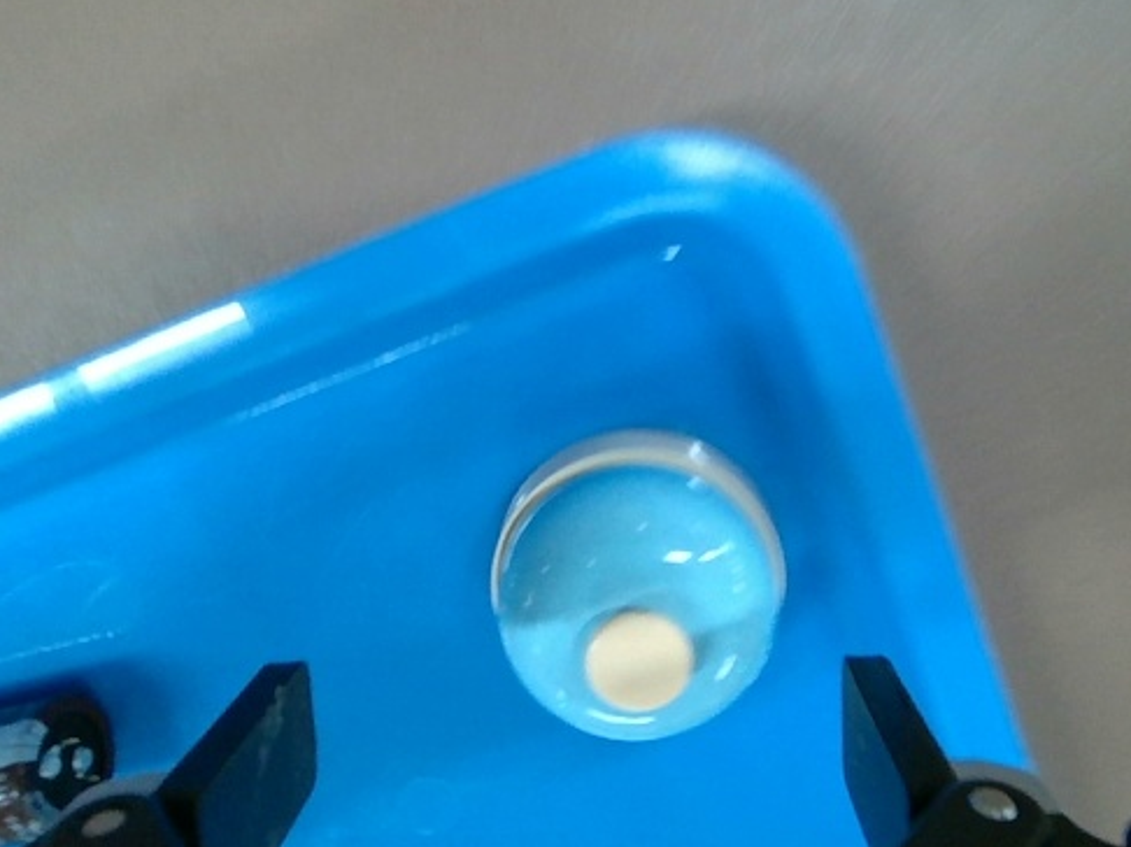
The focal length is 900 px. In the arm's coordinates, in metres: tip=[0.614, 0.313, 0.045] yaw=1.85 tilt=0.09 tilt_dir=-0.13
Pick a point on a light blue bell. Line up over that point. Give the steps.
Light blue bell: at (638, 589)
Where the gripper would land: (579, 658)
Gap right in the image: about 0.011 m
Gap up in the image: about 0.012 m
Image right, in the arm's axes = (cos(yaw), sin(yaw)) = (cos(1.85), sin(1.85)) = (-0.276, 0.961)
Image up, in the arm's axes = (-sin(yaw), cos(yaw)) = (-0.961, -0.276)
Move = gap right * image right + gap up * image up = 0.011 * (-0.276, 0.961) + 0.012 * (-0.961, -0.276) = (-0.015, 0.007) m
New position = tip + move = (0.614, 0.313) + (-0.015, 0.007) = (0.599, 0.320) m
Distance to move = sqrt((-0.015)^2 + 0.007^2) = 0.017 m
Lined up already (within 0.02 m)? 0.017 < 0.02, so yes
